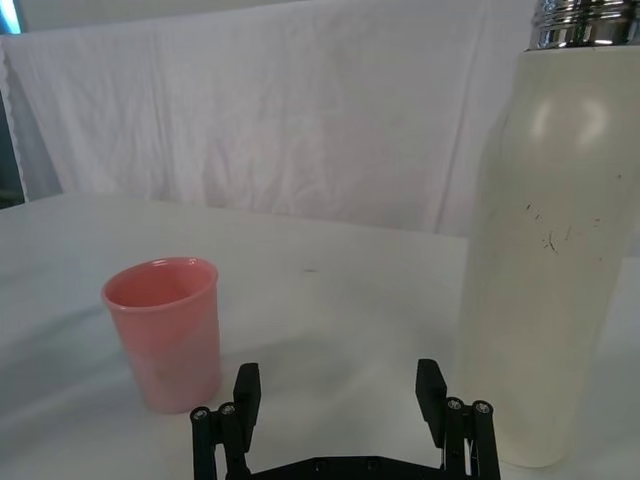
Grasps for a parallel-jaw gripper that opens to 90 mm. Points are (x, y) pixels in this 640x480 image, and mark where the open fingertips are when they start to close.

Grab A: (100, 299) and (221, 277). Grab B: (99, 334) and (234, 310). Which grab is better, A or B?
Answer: B

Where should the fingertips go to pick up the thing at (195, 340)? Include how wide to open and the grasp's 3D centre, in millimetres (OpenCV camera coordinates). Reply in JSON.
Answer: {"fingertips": [[93, 340], [238, 303]], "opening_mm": 90, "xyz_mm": [-100, 48, 255]}

